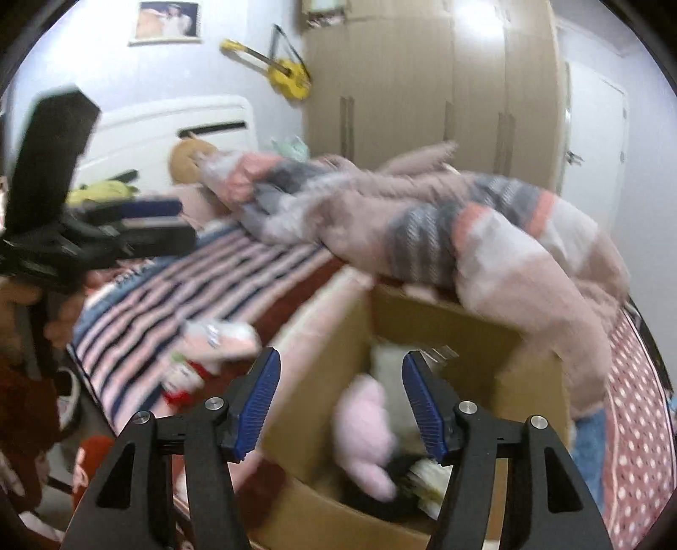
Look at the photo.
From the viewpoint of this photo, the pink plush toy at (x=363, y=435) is 0.17 m away.
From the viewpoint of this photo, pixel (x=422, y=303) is 0.20 m away.
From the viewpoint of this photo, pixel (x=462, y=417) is 0.07 m away.
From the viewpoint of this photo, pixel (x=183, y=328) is 0.43 m away.
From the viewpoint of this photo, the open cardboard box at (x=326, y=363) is 0.18 m away.
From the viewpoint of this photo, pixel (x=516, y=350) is 0.17 m away.
